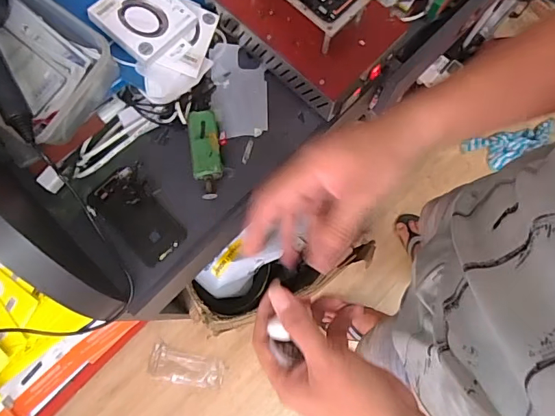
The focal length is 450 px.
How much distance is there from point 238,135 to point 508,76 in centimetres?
39.2

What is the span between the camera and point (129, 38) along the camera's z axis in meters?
0.61

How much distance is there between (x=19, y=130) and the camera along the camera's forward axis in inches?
20.76

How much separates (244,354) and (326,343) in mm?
1054

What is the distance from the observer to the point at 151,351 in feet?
4.38

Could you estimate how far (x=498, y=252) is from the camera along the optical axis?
0.35m

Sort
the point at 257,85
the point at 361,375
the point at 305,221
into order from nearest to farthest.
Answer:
the point at 361,375 < the point at 305,221 < the point at 257,85

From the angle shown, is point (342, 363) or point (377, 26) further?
point (377, 26)

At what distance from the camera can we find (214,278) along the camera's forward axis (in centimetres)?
111.1

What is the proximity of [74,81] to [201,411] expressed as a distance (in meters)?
1.03

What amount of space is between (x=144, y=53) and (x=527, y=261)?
52.9 cm

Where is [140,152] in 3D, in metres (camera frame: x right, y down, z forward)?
(-0.206, -0.084, 0.676)

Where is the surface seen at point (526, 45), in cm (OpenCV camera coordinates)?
(19.7, -12.9, 35.7)

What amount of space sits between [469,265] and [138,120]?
483 mm

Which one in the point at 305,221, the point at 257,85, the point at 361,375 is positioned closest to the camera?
the point at 361,375

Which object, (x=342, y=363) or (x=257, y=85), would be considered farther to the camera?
(x=257, y=85)

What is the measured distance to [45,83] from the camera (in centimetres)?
59.6

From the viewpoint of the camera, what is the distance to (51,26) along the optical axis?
0.61 m

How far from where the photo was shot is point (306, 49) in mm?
624

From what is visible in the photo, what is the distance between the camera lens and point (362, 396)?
323mm

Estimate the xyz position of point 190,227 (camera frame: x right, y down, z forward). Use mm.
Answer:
(-124, 28, 645)

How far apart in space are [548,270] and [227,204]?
1.486 feet

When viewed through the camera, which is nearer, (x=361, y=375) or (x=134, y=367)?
(x=361, y=375)
